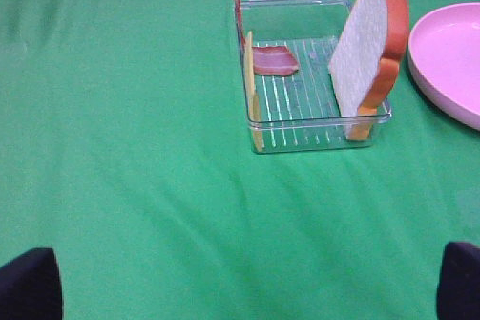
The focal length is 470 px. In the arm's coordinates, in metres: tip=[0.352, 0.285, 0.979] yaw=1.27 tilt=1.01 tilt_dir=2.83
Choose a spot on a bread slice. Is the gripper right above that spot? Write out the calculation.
Bread slice: pixel (370, 48)
Spot straight below the gripper: below the picture
Gap right in the picture ≈ 0.114 m
Gap up in the picture ≈ 0.279 m
Picture right, in the arm's axes = (cos(yaw), sin(yaw)) = (cos(1.27), sin(1.27)) = (0.296, 0.955)
Picture up, in the arm's axes = (-sin(yaw), cos(yaw)) = (-0.955, 0.296)
Move = gap right * picture right + gap up * picture up = 0.114 * (0.296, 0.955) + 0.279 * (-0.955, 0.296) = (-0.233, 0.191) m
Goal = tip + move = (0.352, 0.285) + (-0.233, 0.191) = (0.119, 0.476) m
Length of the move = sqrt((-0.233)^2 + 0.191^2) = 0.301 m
Lined up (within 0.02 m)? 0.301 >= 0.02, so no
